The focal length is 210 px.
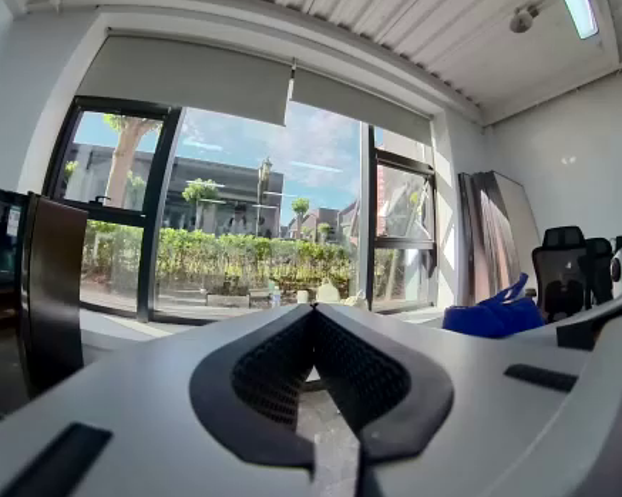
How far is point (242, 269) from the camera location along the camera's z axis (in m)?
1.633

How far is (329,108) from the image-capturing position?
5.259 ft

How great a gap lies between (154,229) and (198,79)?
1166 mm

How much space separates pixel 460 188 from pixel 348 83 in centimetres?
161.3

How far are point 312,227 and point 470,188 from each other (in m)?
1.743

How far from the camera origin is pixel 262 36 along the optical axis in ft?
3.828

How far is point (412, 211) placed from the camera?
7.107 ft

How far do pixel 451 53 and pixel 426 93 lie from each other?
0.519 metres

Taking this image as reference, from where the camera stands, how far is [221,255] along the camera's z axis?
1.565 meters

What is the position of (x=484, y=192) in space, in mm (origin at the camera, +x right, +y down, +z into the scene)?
(1780, -487, 1798)

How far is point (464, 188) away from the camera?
1.930 m

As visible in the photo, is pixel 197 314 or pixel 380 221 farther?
pixel 380 221

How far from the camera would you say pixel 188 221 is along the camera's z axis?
4.761 ft

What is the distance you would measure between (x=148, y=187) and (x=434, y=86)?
2867 millimetres

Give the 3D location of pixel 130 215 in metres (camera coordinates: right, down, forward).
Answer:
(-1.240, -0.168, 1.222)

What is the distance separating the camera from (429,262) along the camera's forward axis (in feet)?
7.493

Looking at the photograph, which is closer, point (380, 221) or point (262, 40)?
point (262, 40)

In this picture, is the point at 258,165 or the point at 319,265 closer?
the point at 258,165

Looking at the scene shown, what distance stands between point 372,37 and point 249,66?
1213mm

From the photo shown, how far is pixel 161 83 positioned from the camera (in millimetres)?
1101

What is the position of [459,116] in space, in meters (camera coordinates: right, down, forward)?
(1.870, -1.557, 2.021)
